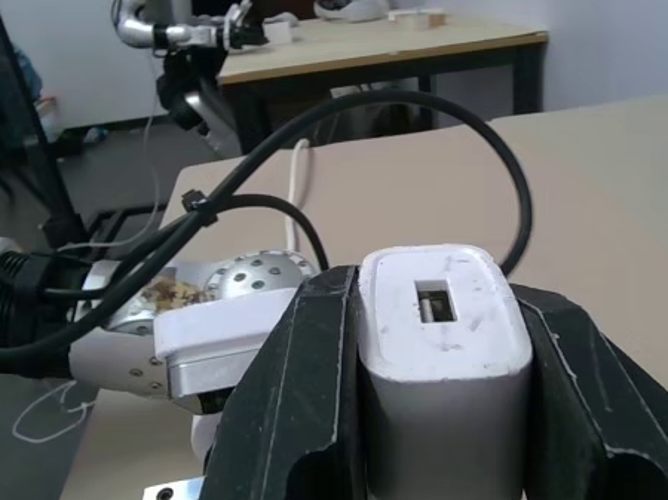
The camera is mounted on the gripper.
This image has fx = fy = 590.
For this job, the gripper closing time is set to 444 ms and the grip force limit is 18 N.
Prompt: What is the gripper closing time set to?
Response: 444 ms

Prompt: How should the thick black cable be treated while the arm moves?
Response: Keep it from snagging

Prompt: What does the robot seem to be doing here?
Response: It seems to be holding a white object with a small opening in its top between its dark gripper fingers.

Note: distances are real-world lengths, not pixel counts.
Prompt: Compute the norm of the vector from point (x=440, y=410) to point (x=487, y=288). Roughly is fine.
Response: 2 cm

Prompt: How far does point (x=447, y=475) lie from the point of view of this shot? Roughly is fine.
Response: 8 cm

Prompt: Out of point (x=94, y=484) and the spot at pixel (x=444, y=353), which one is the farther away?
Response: point (x=94, y=484)

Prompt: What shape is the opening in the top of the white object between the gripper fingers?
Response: Roughly rectangular

